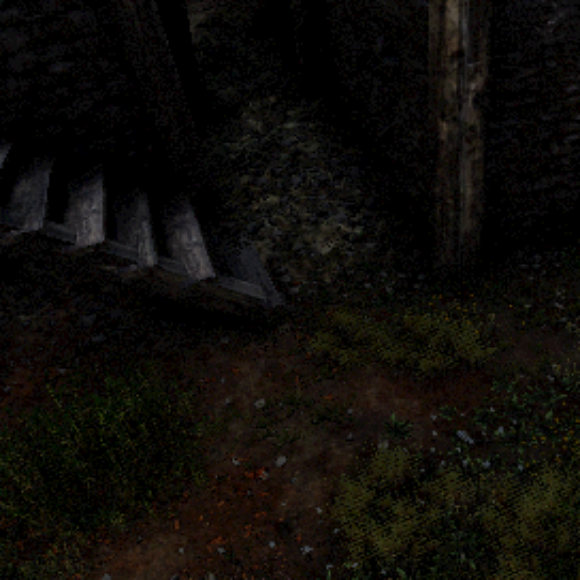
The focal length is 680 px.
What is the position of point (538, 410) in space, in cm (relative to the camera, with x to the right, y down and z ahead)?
(216, 106, 569)

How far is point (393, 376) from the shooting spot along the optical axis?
6.38 metres

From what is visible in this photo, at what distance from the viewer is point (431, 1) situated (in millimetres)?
6221

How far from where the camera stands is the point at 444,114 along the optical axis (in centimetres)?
653

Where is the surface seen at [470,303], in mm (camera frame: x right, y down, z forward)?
(1900, 170, 7014)

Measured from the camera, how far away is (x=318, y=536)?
5048mm

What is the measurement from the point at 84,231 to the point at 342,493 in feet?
11.6

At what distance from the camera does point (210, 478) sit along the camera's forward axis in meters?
5.76

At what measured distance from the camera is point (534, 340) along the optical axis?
6.43m

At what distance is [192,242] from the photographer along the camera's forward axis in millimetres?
7621

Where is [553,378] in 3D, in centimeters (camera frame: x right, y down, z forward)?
(239, 82, 597)

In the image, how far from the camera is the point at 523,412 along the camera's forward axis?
571 cm

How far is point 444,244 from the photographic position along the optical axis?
7.13 meters
